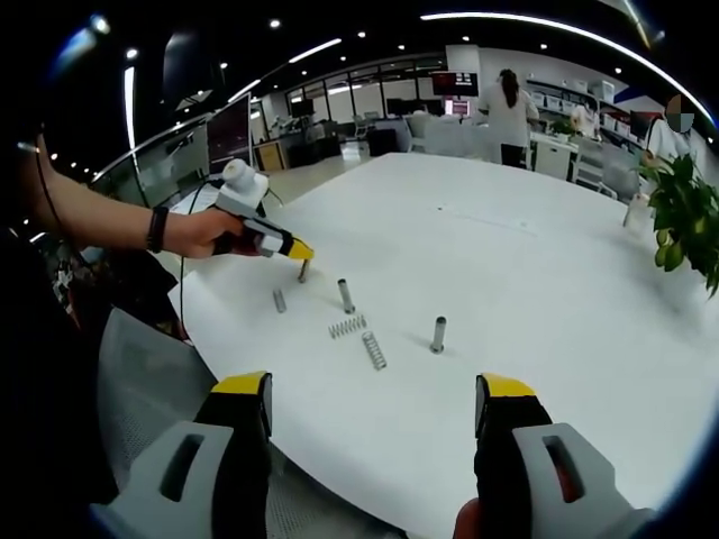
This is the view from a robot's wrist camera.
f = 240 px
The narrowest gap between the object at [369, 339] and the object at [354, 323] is 0.8 in.
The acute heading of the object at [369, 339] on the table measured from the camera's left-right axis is 71 degrees.
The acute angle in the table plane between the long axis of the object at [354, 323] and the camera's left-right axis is 20 degrees.
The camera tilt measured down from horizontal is 39 degrees.
